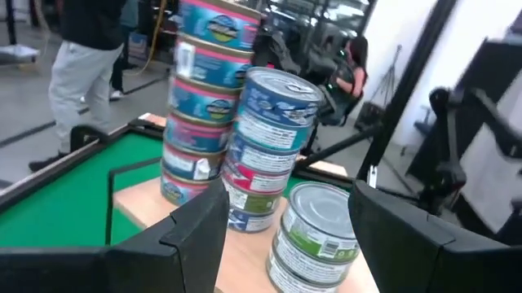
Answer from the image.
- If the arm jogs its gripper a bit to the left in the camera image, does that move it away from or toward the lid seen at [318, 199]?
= away from
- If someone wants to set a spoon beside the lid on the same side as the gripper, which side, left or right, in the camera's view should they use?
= left
